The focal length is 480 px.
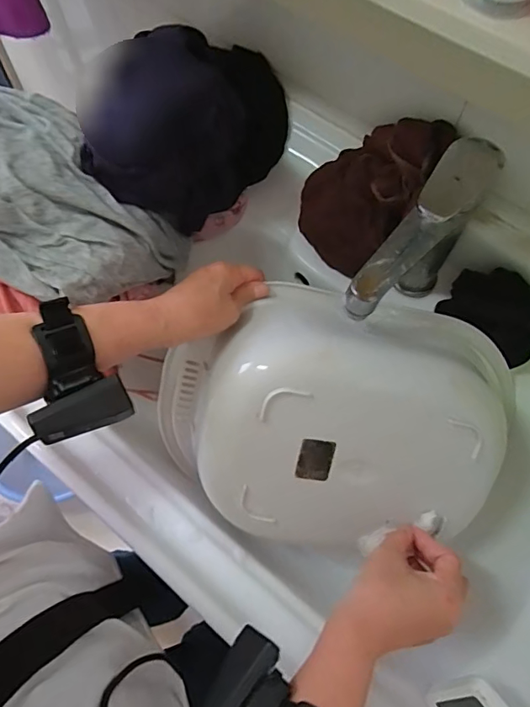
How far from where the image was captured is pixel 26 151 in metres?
0.41

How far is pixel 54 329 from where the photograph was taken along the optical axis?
34.6cm

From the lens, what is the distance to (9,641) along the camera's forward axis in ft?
0.96

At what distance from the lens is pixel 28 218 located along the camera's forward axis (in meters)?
0.41

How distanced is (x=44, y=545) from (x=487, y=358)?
1.446 feet

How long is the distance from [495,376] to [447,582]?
0.714 ft

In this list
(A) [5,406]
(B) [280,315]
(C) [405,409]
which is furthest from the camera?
(B) [280,315]

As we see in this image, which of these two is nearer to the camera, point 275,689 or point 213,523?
point 275,689

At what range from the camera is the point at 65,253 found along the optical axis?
0.42 m

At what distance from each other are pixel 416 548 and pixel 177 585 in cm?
21.1

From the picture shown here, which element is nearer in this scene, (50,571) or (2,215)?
(50,571)

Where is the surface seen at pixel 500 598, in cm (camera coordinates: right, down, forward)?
(22.3, 23.1, 45.3)

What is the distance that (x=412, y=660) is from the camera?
0.43 metres

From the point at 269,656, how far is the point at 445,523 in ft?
0.69

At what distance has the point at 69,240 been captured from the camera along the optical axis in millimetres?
422

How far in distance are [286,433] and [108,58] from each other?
40.5cm

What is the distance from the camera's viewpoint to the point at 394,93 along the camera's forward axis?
469 mm

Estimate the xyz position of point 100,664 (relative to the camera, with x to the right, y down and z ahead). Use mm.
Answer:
(-114, 216, 333)

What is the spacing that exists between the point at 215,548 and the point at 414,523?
183 millimetres

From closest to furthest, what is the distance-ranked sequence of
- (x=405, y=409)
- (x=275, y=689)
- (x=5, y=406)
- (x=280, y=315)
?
(x=275, y=689)
(x=5, y=406)
(x=405, y=409)
(x=280, y=315)

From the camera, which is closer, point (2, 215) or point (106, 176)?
point (2, 215)

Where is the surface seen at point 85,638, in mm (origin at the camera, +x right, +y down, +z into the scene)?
(-127, 201, 339)

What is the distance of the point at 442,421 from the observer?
0.40 m
